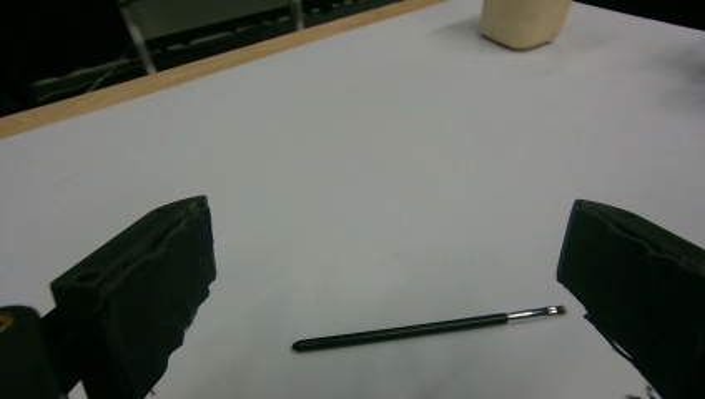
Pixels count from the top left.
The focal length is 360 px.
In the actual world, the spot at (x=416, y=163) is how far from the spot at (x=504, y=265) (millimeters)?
Best guess: 109 millimeters.

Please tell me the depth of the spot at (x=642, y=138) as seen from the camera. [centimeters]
Maybe 31.8 centimeters.

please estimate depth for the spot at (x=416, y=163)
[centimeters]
The spot at (x=416, y=163) sits about 29.6 centimeters away.

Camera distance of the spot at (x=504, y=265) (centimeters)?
Estimated at 22.4 centimeters.

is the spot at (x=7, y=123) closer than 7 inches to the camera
no

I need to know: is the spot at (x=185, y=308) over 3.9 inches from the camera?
no

